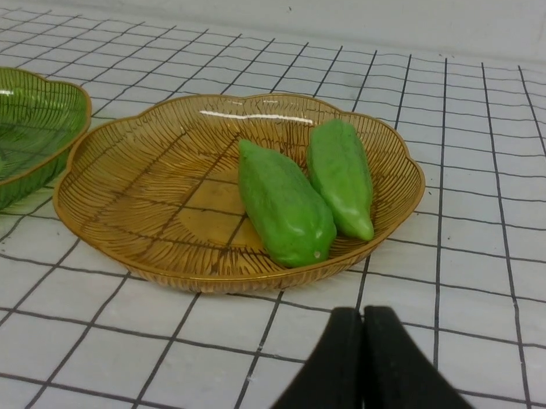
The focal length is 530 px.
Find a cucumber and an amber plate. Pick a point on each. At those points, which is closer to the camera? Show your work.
Cucumber: at (289, 213), depth ≈ 32.0 cm
Amber plate: at (147, 201), depth ≈ 39.3 cm
Comparison: 32.0 < 39.3
Closer: cucumber
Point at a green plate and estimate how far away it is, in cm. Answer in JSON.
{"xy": [25, 112], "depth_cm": 48.5}
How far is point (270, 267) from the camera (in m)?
0.34
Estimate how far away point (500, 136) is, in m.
0.53
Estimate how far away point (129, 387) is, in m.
0.26
